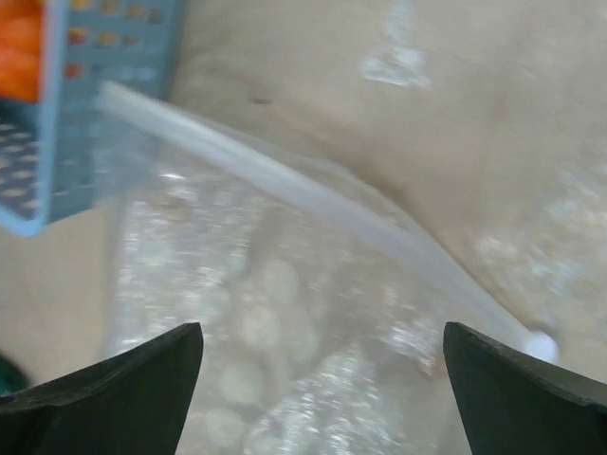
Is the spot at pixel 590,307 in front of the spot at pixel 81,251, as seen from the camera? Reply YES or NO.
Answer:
YES
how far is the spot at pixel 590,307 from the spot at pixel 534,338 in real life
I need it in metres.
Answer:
Around 0.03 metres
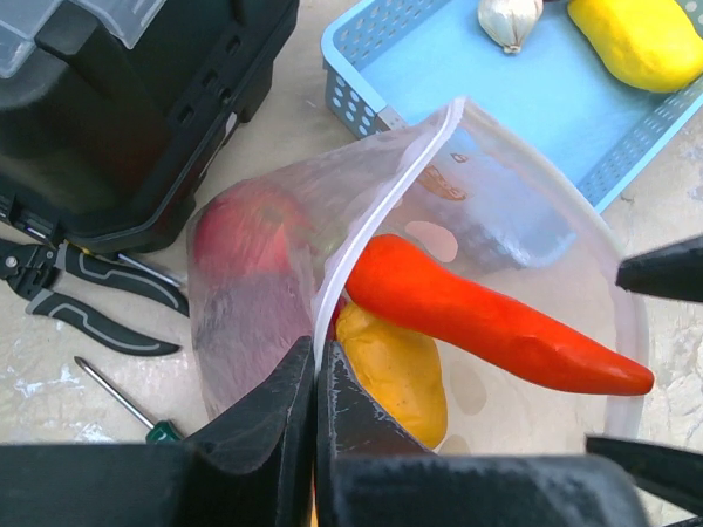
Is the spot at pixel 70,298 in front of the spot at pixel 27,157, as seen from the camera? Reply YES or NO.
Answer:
NO
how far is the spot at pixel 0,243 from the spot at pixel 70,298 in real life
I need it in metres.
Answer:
Around 0.06 metres
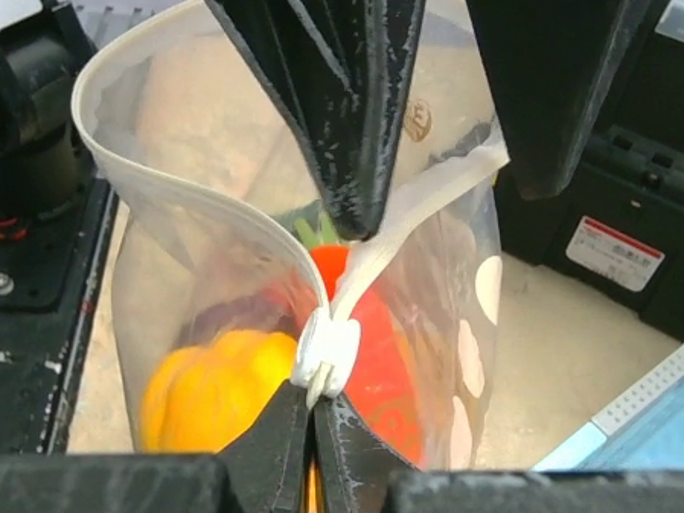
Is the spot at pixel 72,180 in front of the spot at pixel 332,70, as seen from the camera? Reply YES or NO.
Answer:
NO
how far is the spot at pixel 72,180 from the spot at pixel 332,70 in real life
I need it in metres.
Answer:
Around 0.37 metres
